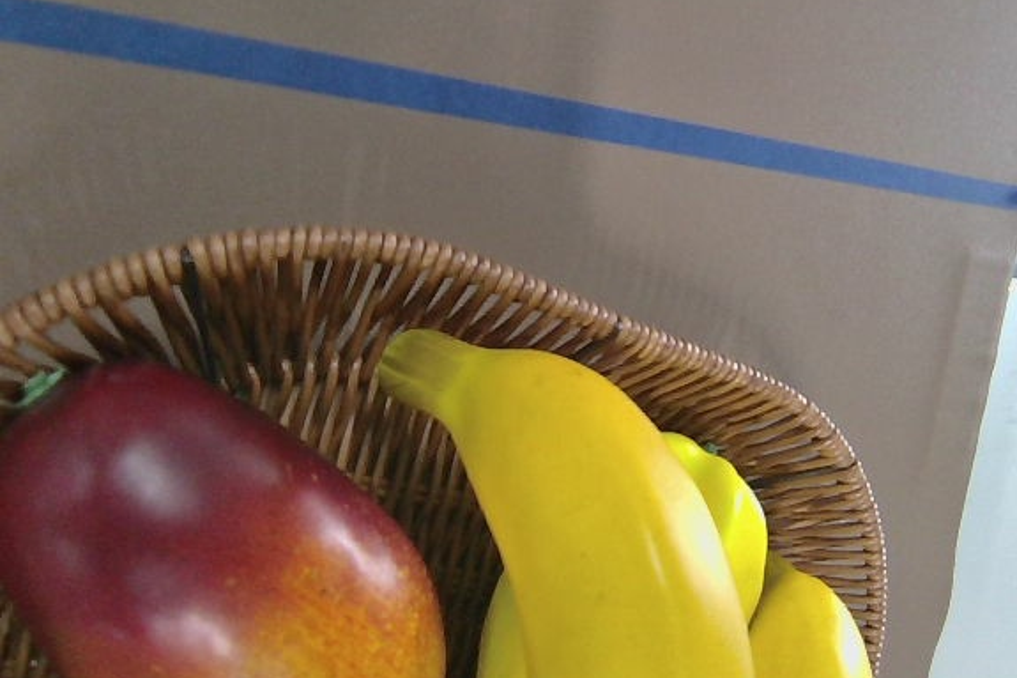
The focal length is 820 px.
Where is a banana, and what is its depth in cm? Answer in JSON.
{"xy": [627, 599], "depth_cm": 12.9}
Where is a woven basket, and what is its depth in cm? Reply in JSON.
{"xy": [285, 315], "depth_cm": 20.7}
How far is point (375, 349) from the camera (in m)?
0.224
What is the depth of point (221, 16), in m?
0.224
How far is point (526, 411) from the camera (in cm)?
14.9
